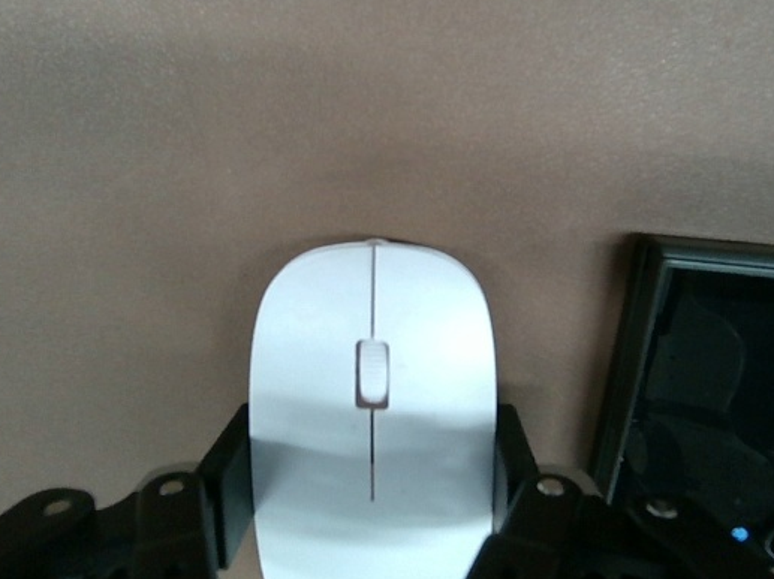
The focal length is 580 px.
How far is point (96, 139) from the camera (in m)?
0.135
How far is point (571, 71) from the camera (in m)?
0.132
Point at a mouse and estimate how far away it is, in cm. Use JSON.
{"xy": [373, 400], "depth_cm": 12.6}
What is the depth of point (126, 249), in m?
0.142
